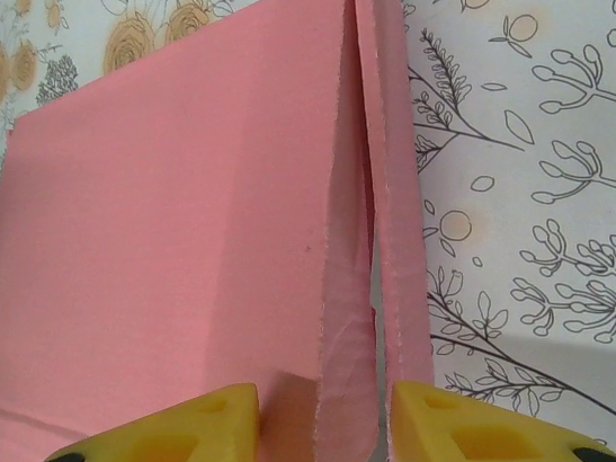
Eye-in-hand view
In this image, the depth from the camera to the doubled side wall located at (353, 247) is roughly 4.1 inches.
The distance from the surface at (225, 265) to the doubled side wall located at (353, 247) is 1.4 inches.
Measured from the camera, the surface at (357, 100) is 4.2 inches away.
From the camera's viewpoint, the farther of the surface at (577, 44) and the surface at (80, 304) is the surface at (80, 304).
